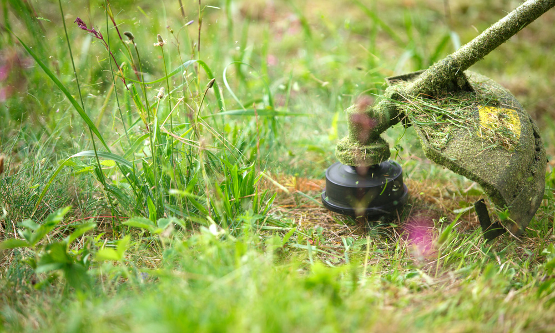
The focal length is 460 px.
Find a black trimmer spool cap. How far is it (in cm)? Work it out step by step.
Location: (365, 189)
Edge pixels: (322, 193), (406, 187)
Size in the image = √((406 - 322)² + (193 - 187)²) = 84 px
True size ≈ 13.2 cm
Depth = focal length · true size / size in the image = 460 · 13.2 / 84 = 72.3 cm
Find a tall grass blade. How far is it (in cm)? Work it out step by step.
Location: (66, 93)
Edge pixels: (10, 31), (109, 150)
Size in the image = √((109 - 10)² + (150 - 31)²) = 155 px
True size ≈ 21.4 cm
Depth = focal length · true size / size in the image = 460 · 21.4 / 155 = 63.5 cm
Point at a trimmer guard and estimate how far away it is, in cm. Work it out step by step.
Location: (487, 146)
Edge pixels: (420, 71), (539, 204)
Size in the image = √((539 - 420)² + (204 - 71)²) = 178 px
True size ≈ 24.5 cm
Depth = focal length · true size / size in the image = 460 · 24.5 / 178 = 63.3 cm
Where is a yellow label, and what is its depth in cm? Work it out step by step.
Location: (500, 119)
Edge pixels: (478, 111), (520, 126)
Size in the image = √((520 - 478)² + (126 - 111)²) = 45 px
True size ≈ 6.2 cm
Depth = focal length · true size / size in the image = 460 · 6.2 / 45 = 63.4 cm
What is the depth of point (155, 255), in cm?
65.6
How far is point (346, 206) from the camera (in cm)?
71.3
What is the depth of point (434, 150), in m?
0.612
